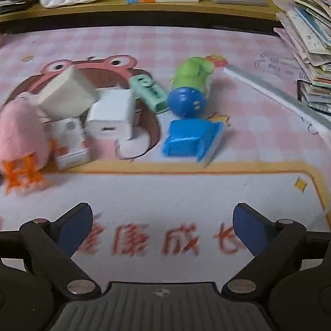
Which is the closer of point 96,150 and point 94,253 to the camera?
point 94,253

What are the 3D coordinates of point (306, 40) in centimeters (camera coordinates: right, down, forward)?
(20.5, -17.5, 32.5)

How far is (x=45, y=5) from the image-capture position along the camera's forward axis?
1.503 ft

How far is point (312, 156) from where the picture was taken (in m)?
0.264

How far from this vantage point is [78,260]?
190mm

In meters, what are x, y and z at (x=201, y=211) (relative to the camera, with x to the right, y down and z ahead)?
(0.029, 0.038, 0.222)

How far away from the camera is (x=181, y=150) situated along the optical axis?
0.838 feet

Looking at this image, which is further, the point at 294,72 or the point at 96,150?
the point at 294,72

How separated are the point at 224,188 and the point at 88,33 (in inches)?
15.81

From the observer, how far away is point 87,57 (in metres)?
0.392

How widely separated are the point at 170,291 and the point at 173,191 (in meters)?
0.177

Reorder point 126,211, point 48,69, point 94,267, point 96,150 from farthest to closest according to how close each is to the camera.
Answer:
1. point 48,69
2. point 96,150
3. point 126,211
4. point 94,267

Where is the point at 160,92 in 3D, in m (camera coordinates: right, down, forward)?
(-0.006, -0.082, 0.303)

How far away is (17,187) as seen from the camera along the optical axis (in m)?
0.230

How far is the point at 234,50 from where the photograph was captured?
0.421m

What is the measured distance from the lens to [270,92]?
1.081ft

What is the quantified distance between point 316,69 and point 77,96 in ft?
1.089

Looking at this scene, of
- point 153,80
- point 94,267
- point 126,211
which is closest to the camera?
point 94,267

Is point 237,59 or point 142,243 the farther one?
point 237,59

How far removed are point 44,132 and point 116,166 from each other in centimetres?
7.3

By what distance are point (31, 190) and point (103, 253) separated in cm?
9.3

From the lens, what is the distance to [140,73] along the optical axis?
14.22 inches

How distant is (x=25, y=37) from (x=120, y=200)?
0.444 m
